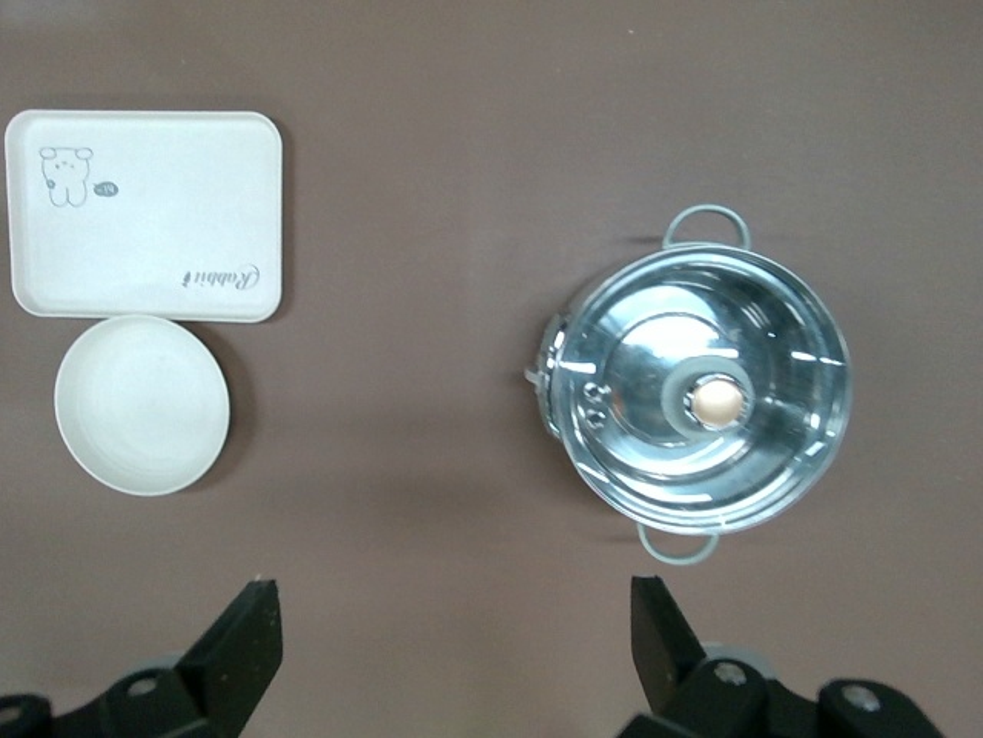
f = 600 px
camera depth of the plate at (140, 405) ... 66 cm.
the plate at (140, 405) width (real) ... 19 cm.
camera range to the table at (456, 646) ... 66 cm.
